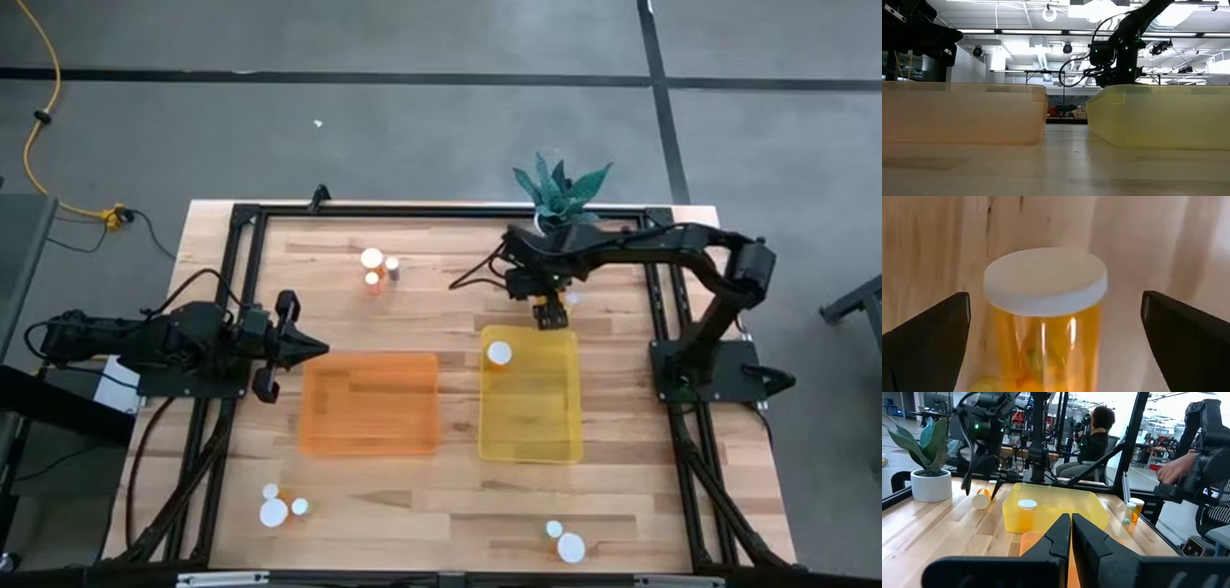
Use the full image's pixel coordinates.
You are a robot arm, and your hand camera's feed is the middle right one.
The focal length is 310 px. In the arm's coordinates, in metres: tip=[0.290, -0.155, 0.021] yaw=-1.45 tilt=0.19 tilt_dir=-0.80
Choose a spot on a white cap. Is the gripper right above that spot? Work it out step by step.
White cap: pixel (1046, 277)
Going straight down, the gripper lands at: (1061, 301)
Offset right in the image ≈ -0.005 m
Offset up in the image ≈ 0.009 m
Image right, in the arm's axes = (cos(yaw), sin(yaw)) = (cos(-1.45), sin(-1.45)) = (0.121, -0.993)
Image up, in the arm's axes = (-sin(yaw), cos(yaw)) = (0.993, 0.121)
Move = offset right · image right + offset up · image up = -0.005 · (0.121, -0.993) + 0.009 · (0.993, 0.121) = (0.008, 0.006) m
Target = tip + move = (0.290, -0.155) + (0.008, 0.006) = (0.298, -0.149) m
Distance to move = √(0.008² + 0.006²) = 0.010 m
Lined up (within 0.02 m)? 0.010 < 0.02, so yes
